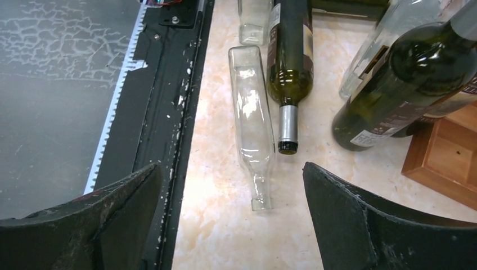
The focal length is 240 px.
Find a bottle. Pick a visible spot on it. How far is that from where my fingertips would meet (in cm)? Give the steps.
Where the fingertips would meet: at (232, 170), depth ~ 14.9 cm
Bottle: at (290, 44), depth ~ 37.2 cm
Forward = object depth - fingertip depth = 37.2 - 14.9 = 22.3 cm
Right of the fingertips ~ 8.3 cm
Down from the fingertips ~ -16.1 cm
Total distance = sqrt(forward**2 + right**2 + down**2) = sqrt(22.3**2 + 8.3**2 + (-16.1)**2) = 28.7 cm
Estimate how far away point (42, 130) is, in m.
0.40
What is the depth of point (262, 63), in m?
0.45
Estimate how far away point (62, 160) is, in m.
0.38
